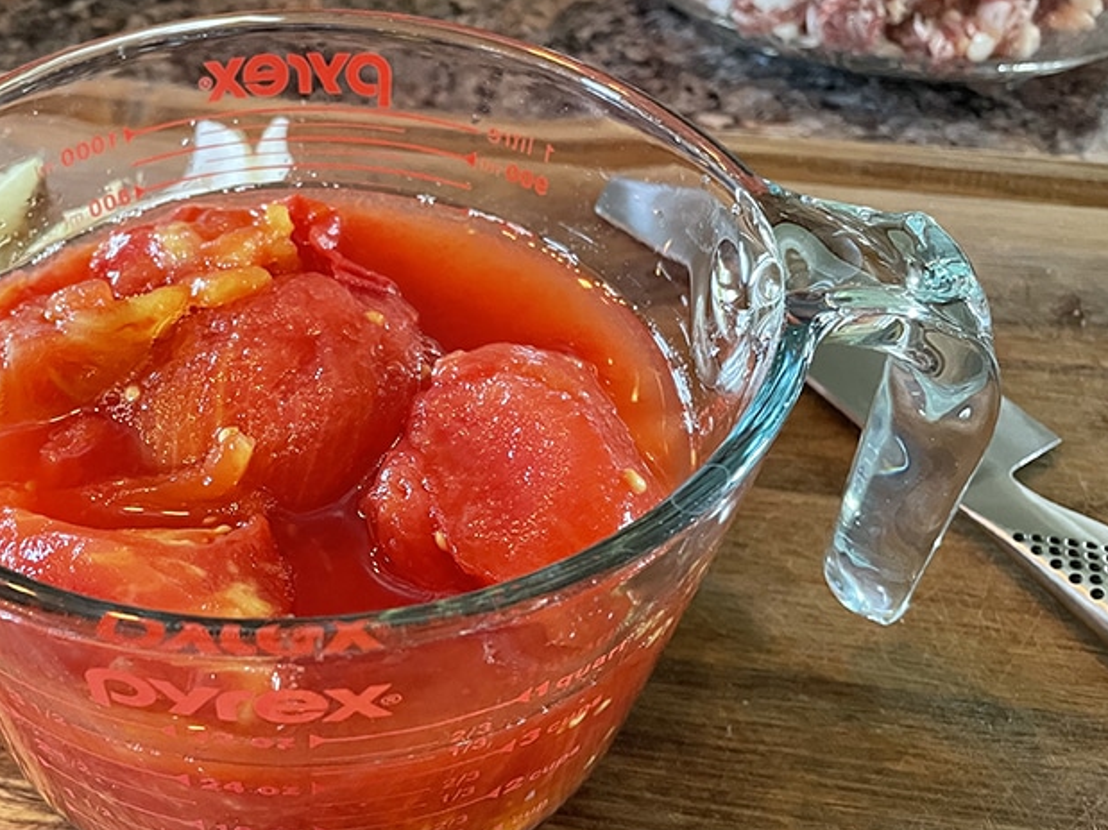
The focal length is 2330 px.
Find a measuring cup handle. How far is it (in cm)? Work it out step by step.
Pixel: (915, 389)
Endpoints: (872, 210), (901, 614)
Size in the image = sqrt((901 - 872)^2 + (614 - 210)^2) = 405 px
Real size ≈ 6.4 cm
Depth = focal length * real size / size in the image = 2330 * 6.4 / 405 = 36.8 cm
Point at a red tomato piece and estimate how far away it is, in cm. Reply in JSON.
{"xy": [127, 557], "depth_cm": 33.6}
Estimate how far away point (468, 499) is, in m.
0.350
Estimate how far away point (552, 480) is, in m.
0.349
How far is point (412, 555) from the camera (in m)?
0.353
